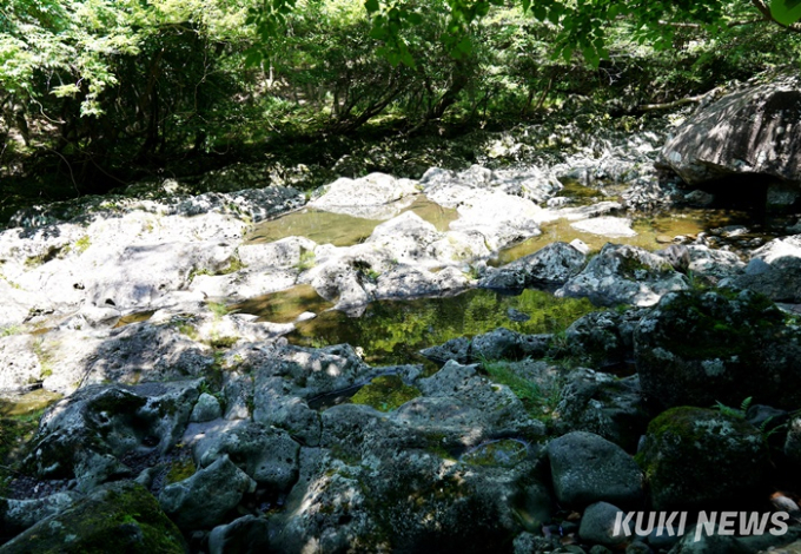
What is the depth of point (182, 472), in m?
4.184
